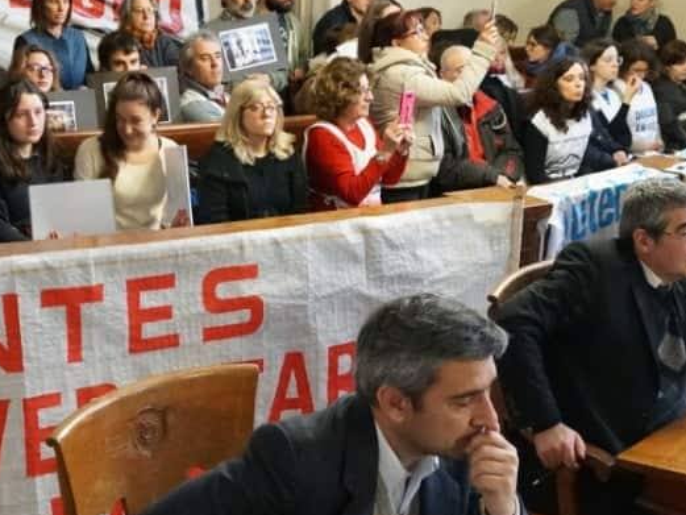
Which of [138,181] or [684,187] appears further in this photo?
[138,181]

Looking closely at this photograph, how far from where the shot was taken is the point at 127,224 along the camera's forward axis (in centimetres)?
372

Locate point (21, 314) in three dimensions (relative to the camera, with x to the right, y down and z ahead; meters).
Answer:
(-0.76, 0.13, 2.64)

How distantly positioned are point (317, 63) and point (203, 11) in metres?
1.43

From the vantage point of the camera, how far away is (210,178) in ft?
12.5

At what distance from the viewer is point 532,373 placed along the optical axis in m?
2.69

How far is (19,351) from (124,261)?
0.34 metres

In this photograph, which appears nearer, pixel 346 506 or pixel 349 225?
pixel 346 506

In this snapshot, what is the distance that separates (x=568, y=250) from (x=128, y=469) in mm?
1325

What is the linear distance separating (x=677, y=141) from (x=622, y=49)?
728 millimetres

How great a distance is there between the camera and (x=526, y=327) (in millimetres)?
2737

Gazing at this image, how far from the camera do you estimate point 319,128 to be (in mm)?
4022

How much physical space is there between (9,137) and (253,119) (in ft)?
2.70

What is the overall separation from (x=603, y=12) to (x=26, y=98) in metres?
5.99

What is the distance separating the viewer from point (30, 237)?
3.57 metres

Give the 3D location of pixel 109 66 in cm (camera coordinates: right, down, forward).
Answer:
(-105, -86, 500)

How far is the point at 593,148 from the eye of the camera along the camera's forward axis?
5.43m

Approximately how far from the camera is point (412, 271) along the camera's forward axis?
3.25 meters

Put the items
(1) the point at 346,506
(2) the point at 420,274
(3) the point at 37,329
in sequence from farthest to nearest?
(2) the point at 420,274, (3) the point at 37,329, (1) the point at 346,506

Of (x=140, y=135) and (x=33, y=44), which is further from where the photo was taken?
(x=33, y=44)

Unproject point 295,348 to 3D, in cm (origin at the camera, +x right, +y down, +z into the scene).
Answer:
(-13, 25, 308)

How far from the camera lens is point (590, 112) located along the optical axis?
539cm

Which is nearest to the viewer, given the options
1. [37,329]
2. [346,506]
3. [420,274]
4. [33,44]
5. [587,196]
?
[346,506]
